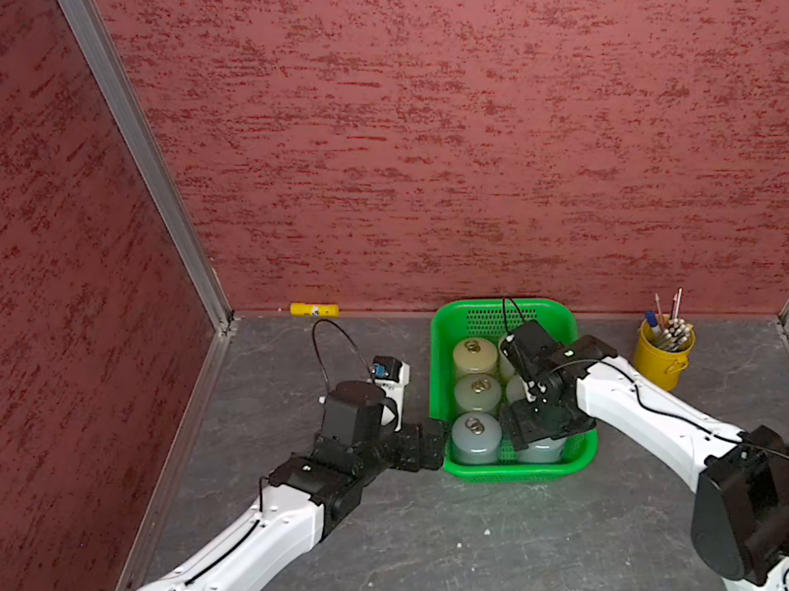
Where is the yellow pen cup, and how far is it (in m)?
(666, 366), 1.051 m
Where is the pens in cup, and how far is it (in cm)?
(672, 333), 97.6 cm
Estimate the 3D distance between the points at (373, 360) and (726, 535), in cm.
45.0
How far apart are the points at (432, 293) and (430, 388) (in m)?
0.307
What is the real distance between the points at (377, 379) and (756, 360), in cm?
79.6
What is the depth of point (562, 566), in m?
0.904
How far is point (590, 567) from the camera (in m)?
0.901
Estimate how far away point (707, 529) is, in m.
0.564
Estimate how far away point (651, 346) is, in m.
1.042
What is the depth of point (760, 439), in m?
0.558
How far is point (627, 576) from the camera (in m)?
0.893
